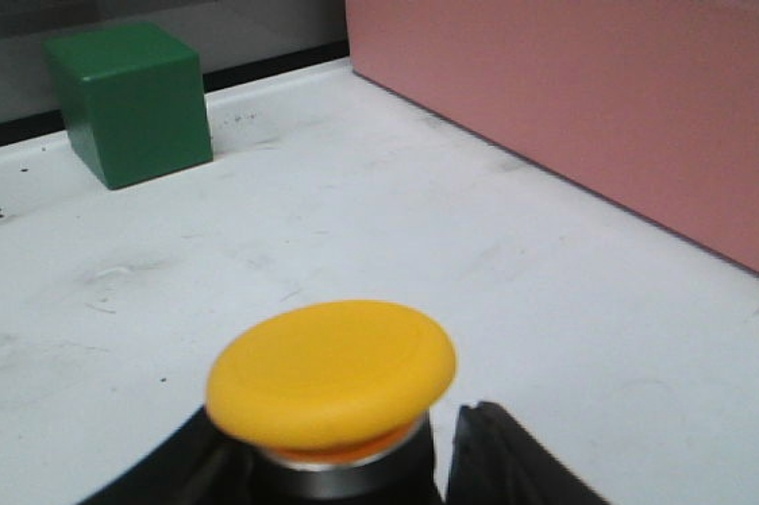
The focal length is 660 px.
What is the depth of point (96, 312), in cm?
22.2
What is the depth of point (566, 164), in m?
0.28
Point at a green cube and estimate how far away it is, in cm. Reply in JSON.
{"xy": [128, 81], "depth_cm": 26.1}
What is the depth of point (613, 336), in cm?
21.8
